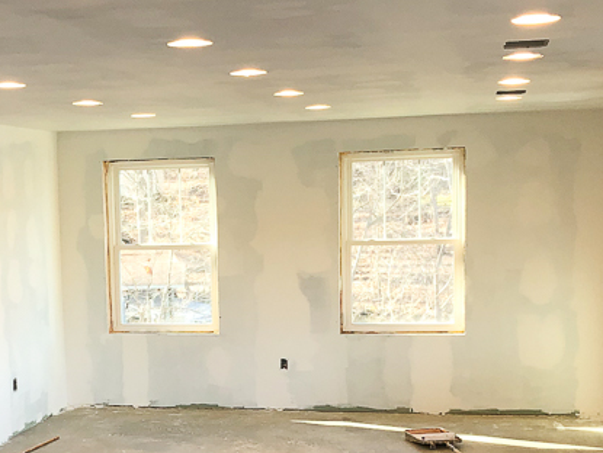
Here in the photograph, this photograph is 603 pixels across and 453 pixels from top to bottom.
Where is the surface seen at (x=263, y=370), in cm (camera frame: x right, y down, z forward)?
(-32, 124, 891)

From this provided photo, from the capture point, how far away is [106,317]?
9029mm

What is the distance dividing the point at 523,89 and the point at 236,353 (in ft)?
11.5

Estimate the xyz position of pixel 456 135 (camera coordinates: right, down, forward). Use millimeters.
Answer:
(1209, -701, 8582)

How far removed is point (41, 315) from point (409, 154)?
3.29 metres

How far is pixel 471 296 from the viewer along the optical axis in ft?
28.3

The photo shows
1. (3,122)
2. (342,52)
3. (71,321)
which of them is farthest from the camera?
(71,321)

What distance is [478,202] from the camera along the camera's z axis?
858cm

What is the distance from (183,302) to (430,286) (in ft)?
6.90

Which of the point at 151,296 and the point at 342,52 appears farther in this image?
the point at 151,296

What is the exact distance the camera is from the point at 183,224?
9068 millimetres

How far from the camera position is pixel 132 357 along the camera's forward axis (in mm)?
9019

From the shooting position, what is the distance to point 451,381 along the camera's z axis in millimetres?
8676

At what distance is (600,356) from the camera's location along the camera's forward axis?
27.9ft

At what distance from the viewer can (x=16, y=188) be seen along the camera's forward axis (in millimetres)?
8076

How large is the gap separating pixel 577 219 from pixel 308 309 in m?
2.23

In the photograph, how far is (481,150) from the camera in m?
8.58

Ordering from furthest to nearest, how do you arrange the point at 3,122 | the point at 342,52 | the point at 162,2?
the point at 3,122 → the point at 342,52 → the point at 162,2

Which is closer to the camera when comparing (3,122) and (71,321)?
(3,122)

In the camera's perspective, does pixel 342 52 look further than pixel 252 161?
No

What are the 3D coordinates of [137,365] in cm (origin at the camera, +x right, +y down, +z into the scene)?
(-143, 121, 902)

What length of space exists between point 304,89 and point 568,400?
12.7 feet

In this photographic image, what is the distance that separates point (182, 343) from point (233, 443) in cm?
156
